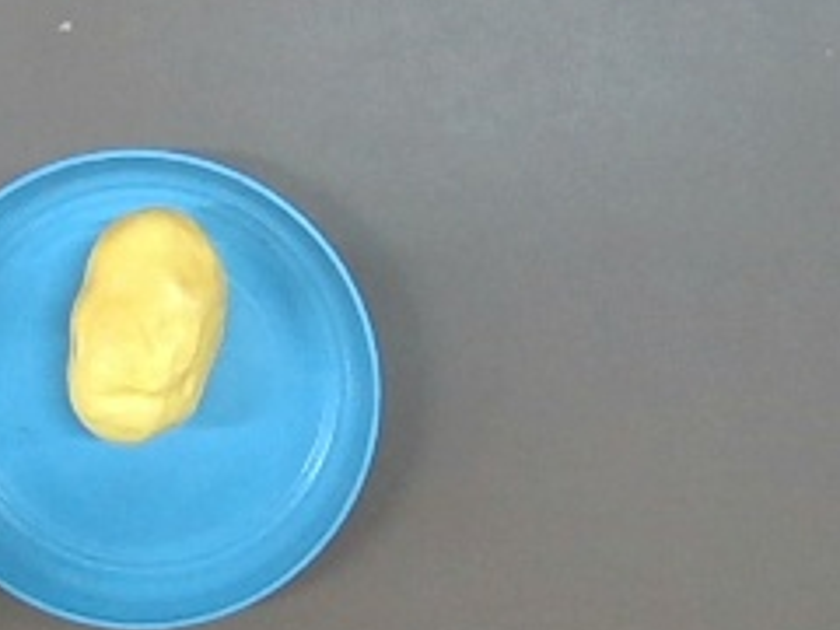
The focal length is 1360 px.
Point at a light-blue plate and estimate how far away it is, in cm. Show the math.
Location: (159, 533)
Edges: (138, 152), (138, 628)
Size in pixels = 628 − 152 = 476 px
Actual size ≈ 19.8 cm
Depth = focal length × actual size / size in pixels = 1360 × 19.8 / 476 = 56.6 cm
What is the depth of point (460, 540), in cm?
57.9
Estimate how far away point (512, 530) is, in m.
0.579
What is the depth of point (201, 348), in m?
0.524
